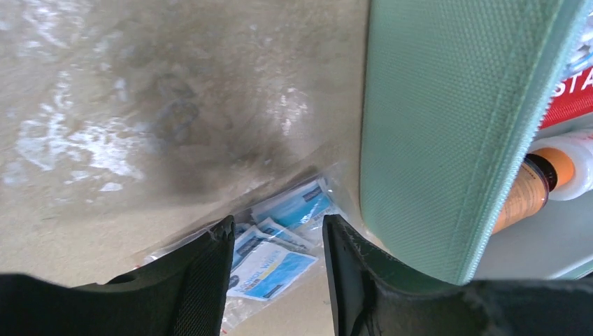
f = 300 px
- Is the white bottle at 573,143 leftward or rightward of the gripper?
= right
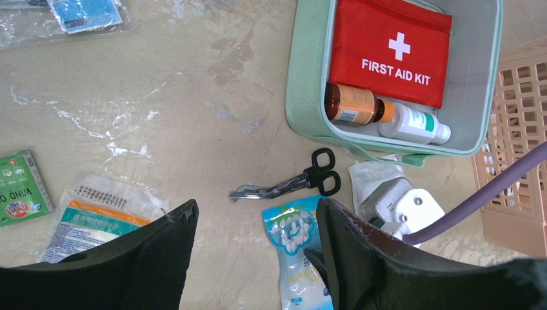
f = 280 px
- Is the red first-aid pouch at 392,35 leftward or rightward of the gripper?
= right
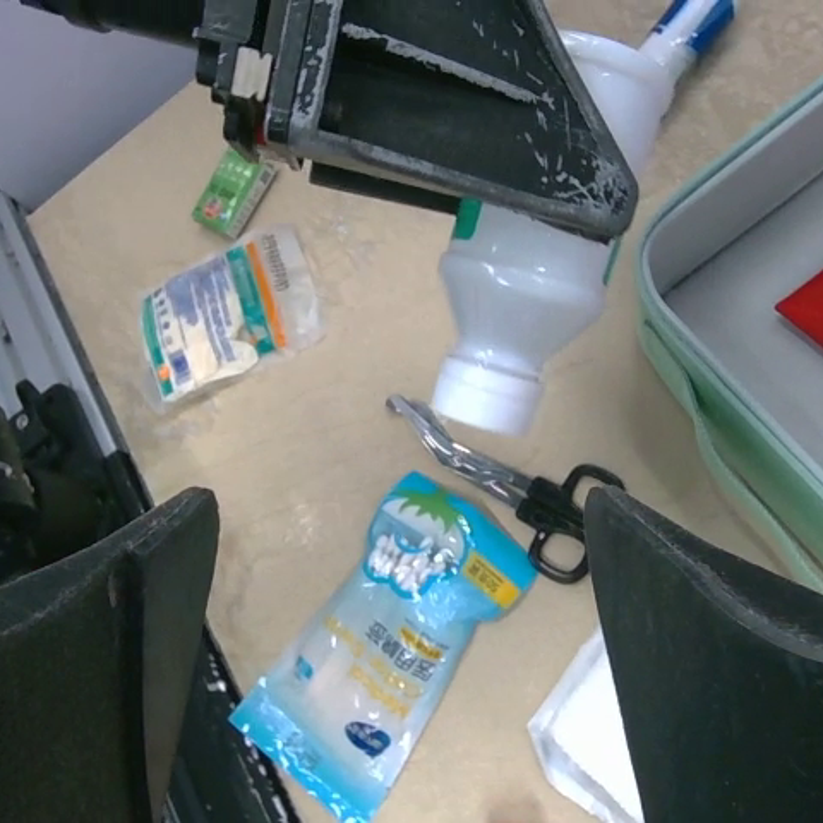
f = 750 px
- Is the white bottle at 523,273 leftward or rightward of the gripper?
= right
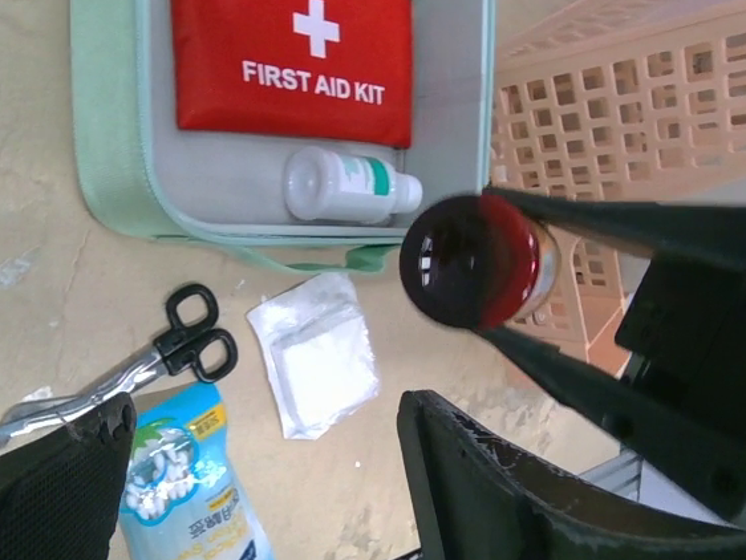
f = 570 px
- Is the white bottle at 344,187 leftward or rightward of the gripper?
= right
